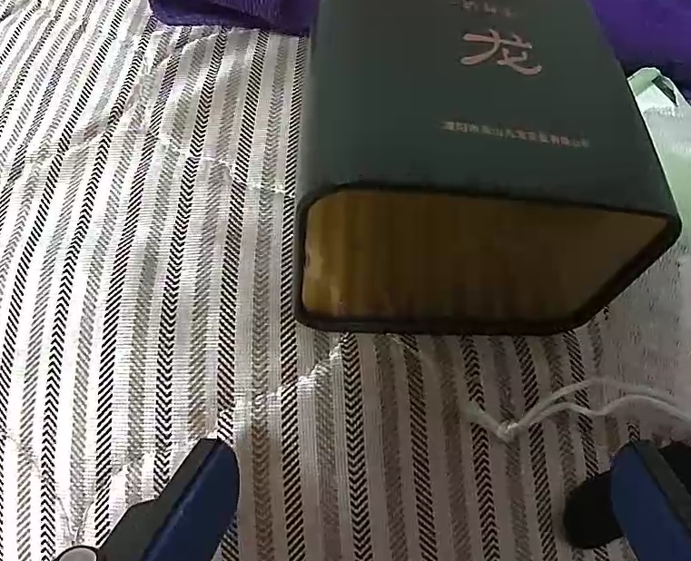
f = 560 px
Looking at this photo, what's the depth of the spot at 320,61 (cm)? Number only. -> 11.0
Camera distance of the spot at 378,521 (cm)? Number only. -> 12.5
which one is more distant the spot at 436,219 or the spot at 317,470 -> spot at 317,470
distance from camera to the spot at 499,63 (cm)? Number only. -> 10.9
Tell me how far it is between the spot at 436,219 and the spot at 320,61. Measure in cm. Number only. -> 4.2
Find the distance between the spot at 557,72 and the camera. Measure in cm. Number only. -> 11.1
